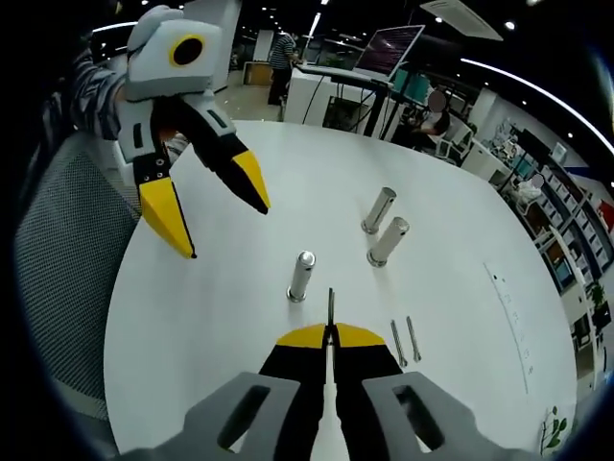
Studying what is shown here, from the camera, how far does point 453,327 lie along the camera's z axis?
19.7 centimetres

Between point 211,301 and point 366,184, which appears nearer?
point 211,301

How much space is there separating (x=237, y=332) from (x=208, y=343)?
0.095 feet

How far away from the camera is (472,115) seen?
3585mm

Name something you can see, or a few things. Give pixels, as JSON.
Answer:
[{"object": "thin cotter pin", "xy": [331, 305]}]

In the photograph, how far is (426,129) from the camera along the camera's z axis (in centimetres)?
181.8

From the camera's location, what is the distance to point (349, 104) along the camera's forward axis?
2061mm

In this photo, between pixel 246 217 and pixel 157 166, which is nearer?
pixel 157 166

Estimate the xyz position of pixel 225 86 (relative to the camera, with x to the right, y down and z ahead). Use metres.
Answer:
(-2.084, -3.283, 3.264)

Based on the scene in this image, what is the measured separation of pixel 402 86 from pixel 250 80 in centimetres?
403.9

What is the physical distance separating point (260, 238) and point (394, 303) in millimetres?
168

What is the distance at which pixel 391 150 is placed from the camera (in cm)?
52.3

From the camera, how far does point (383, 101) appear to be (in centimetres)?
62.5

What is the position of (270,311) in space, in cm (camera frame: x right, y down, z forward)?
(-4.5, 7.0, 17.3)

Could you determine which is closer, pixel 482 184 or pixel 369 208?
pixel 369 208

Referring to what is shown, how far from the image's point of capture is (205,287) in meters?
0.170

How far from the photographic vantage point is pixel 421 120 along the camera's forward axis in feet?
6.086

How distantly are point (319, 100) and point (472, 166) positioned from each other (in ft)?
8.392
